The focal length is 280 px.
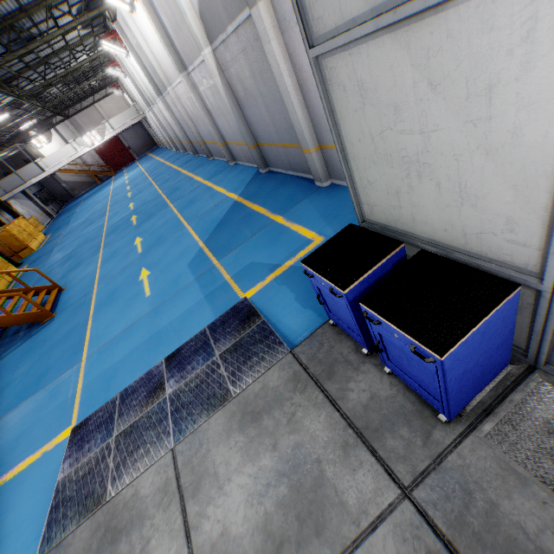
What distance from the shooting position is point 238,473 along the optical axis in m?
3.07

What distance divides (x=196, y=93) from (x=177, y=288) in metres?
9.65

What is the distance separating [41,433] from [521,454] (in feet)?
24.4

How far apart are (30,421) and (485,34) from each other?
875cm

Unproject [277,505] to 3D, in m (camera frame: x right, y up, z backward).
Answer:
(0.00, -2.22, -2.69)

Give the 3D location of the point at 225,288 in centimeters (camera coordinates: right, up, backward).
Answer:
(-115, -26, -620)

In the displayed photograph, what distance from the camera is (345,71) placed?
2.32 meters

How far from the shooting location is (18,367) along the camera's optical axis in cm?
792

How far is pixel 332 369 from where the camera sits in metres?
3.46

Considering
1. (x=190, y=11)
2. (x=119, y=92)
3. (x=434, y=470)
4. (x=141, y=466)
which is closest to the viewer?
(x=434, y=470)

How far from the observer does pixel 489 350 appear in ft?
7.17

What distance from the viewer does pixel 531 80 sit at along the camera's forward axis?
1.41 m

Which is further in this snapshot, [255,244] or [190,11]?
[190,11]

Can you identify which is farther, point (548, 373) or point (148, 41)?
point (148, 41)

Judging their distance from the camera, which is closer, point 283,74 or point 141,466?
point 141,466

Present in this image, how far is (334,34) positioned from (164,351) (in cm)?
548

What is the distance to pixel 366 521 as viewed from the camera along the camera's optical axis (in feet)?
7.68

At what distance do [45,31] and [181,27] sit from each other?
12.5 metres

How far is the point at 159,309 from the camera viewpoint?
6.81 meters

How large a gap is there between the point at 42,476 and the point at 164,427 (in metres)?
2.56

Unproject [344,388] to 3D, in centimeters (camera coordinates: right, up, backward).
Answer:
(78, -130, -323)

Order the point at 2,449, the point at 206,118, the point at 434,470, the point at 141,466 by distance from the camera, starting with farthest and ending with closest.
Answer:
the point at 206,118 > the point at 2,449 > the point at 141,466 > the point at 434,470

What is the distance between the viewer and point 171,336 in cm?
579
